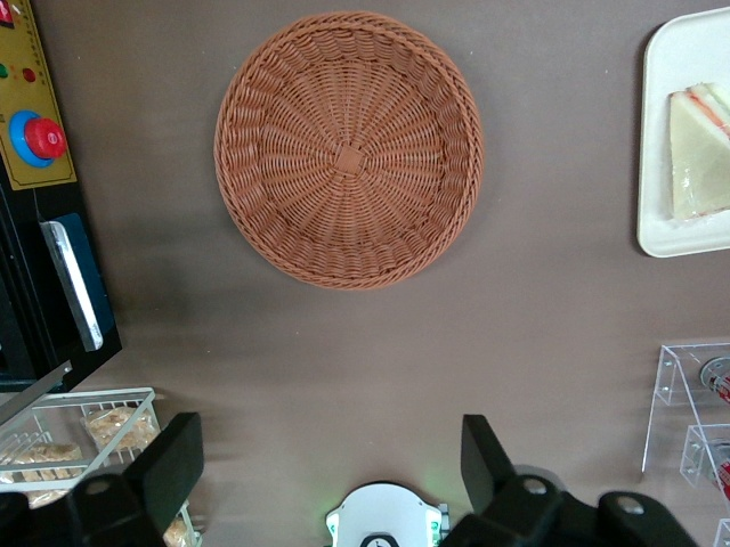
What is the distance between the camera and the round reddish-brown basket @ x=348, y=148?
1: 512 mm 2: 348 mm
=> 1
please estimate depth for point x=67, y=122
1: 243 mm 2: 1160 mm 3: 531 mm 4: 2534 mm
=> 3
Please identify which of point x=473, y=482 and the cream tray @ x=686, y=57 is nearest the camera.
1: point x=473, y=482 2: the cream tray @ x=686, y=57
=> 1
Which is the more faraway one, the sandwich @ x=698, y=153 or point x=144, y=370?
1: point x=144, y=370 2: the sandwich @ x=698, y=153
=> 1
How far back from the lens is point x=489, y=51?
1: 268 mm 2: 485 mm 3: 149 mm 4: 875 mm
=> 2
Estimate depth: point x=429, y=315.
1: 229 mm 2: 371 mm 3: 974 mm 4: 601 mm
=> 4
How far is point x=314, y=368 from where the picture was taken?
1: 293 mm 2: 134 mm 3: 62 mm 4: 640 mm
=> 4
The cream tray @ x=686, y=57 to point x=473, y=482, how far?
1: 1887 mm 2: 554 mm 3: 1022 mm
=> 2
